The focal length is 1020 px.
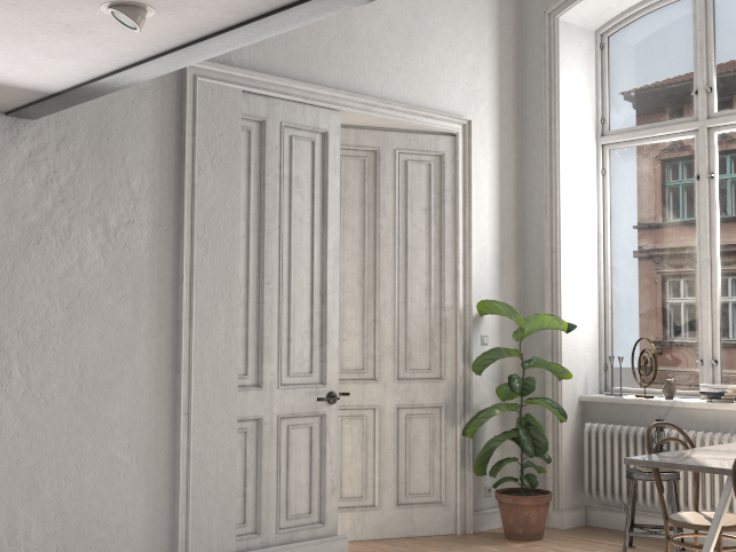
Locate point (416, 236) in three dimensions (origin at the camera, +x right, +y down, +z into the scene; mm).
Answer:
(338, -278, 7116)

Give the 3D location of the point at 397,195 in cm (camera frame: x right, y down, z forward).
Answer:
(21, -56, 708)

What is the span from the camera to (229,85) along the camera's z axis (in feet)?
19.4

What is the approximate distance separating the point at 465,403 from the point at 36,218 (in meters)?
3.34

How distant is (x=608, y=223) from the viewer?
25.2 ft

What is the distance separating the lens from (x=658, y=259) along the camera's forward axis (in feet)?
24.2

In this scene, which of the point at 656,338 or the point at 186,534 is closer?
the point at 186,534

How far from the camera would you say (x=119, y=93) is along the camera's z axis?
5.44m

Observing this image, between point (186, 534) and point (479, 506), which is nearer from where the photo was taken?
point (186, 534)

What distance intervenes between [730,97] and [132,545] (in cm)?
488

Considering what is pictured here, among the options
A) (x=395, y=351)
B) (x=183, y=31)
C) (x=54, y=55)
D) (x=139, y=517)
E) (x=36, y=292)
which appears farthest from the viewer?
(x=395, y=351)

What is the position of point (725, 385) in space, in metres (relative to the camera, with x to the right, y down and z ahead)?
(2.37, 0.73, 6.72)

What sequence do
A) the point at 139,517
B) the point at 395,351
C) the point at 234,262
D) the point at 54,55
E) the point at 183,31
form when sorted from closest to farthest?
the point at 183,31
the point at 54,55
the point at 139,517
the point at 234,262
the point at 395,351

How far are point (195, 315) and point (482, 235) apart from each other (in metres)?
2.51

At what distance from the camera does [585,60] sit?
7.70 m

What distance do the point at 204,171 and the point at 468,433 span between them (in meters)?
2.57

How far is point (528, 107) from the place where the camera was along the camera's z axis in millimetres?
7674

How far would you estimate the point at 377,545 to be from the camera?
22.0 feet

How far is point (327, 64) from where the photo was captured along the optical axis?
253 inches

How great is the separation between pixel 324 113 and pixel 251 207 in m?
0.85

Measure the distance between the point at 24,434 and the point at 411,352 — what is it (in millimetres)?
2859

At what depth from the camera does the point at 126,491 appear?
538 cm

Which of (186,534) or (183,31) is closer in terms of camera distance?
(183,31)
